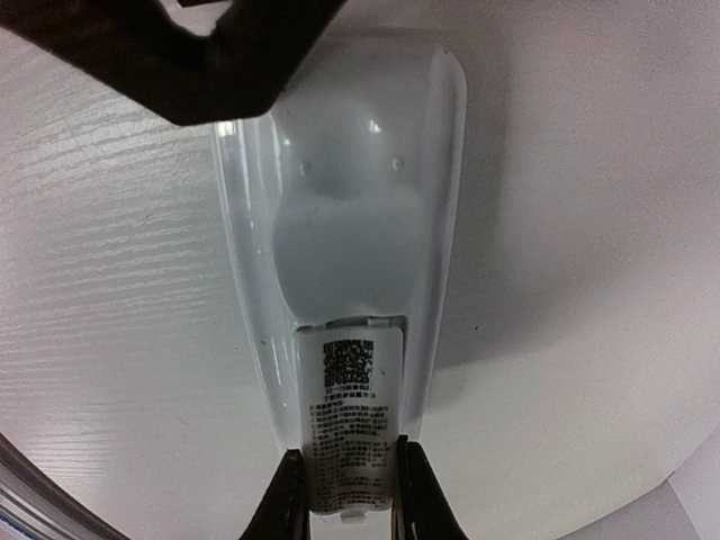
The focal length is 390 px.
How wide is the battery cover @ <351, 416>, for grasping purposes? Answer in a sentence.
In reality, the battery cover @ <351, 416> is 2.3 cm wide.

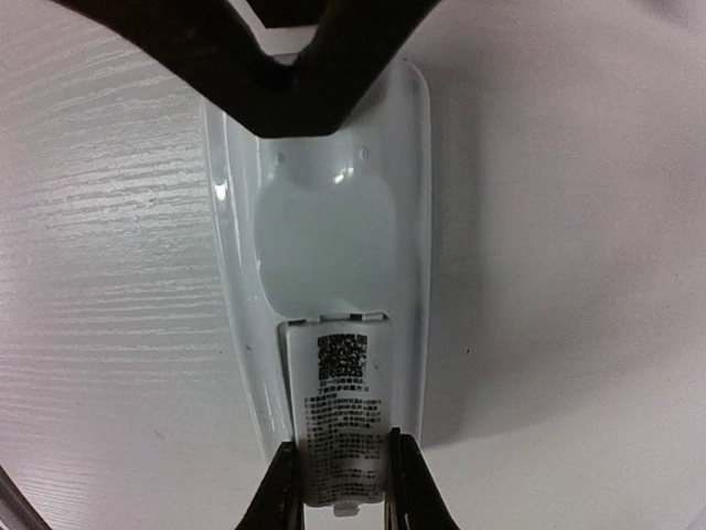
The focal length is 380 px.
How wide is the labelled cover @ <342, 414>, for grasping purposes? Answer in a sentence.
In reality, the labelled cover @ <342, 414> is 2.4 cm wide.

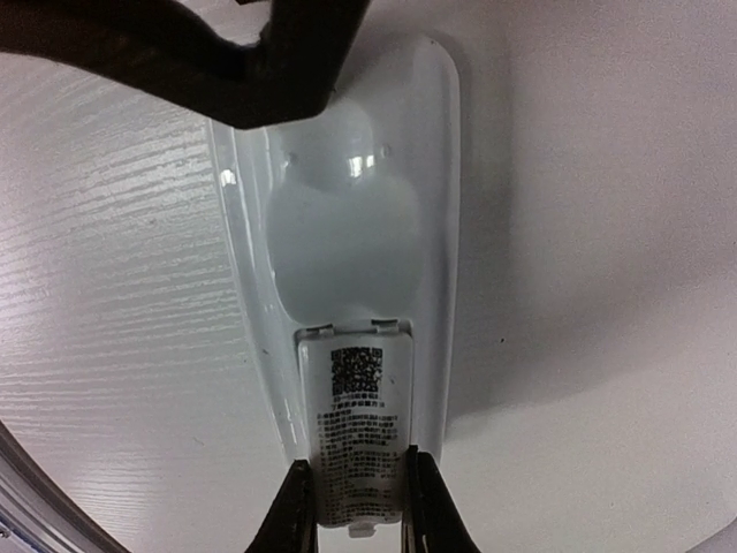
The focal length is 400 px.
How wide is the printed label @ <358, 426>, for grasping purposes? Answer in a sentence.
In reality, the printed label @ <358, 426> is 2.3 cm wide.

